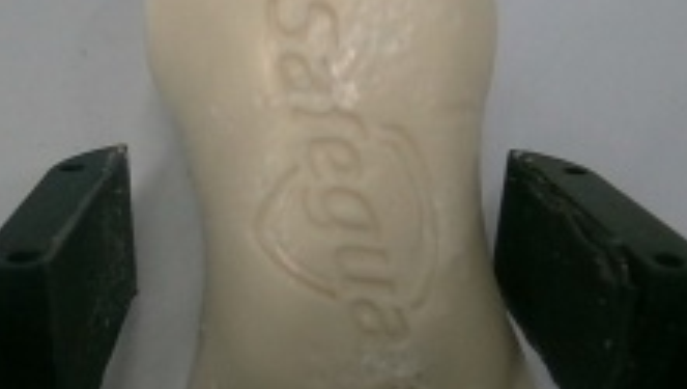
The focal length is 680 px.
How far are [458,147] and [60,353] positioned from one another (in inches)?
2.19

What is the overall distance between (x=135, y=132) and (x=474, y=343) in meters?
0.067

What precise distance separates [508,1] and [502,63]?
12mm

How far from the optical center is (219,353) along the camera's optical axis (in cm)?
7.9

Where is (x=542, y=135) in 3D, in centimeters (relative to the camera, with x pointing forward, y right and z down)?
(12.5, 3.5, -1.0)

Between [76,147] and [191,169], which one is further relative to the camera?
[76,147]

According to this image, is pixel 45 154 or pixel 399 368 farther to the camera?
pixel 45 154

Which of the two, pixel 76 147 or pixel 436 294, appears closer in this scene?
pixel 436 294

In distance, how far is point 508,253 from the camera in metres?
0.101

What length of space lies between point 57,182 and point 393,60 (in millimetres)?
46

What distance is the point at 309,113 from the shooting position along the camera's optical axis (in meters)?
0.086

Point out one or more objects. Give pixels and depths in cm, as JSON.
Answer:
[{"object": "soap", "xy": [346, 250], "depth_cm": 7.8}]

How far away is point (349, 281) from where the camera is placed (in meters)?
0.077

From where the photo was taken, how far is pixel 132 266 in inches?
4.20

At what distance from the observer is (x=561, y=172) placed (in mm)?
95

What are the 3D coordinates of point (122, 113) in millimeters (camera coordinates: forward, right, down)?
(113, -38, -14)

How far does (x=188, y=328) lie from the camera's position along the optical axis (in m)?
0.111

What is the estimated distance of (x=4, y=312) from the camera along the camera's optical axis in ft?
0.217
